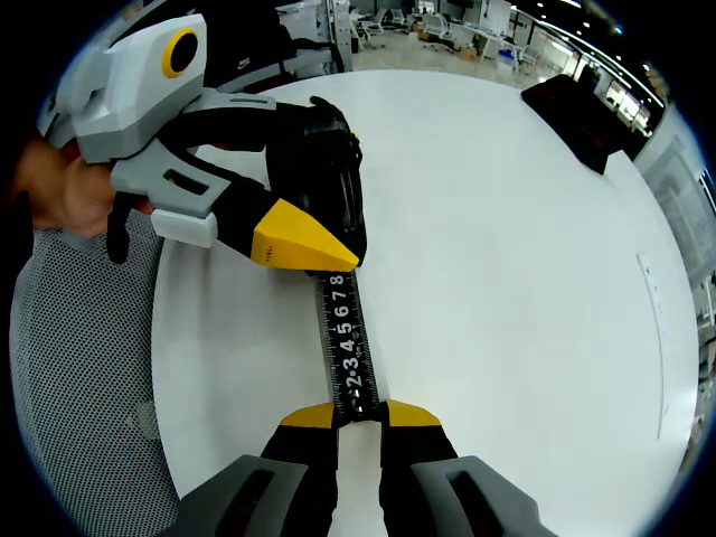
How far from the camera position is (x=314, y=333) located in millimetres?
140

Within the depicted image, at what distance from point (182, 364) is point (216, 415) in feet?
0.155

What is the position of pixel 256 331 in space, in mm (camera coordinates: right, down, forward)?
(-67, 30, 141)

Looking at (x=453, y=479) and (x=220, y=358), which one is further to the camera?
(x=220, y=358)

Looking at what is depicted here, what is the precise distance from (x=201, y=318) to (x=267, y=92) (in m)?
0.385

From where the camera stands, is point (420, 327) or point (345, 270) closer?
point (345, 270)

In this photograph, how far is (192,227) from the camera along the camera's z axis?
0.260 feet

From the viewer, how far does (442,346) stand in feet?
0.438

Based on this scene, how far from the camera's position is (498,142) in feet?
0.674

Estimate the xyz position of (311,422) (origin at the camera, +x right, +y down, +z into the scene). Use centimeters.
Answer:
(-1.9, 5.4, 8.1)

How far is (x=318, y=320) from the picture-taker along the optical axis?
0.142 m

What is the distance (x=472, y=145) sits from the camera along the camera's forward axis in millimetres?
200

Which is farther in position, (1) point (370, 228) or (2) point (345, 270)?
(1) point (370, 228)

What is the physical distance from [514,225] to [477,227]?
0.039 metres

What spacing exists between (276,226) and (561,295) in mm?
205

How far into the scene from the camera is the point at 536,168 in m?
0.192

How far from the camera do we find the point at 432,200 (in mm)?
172
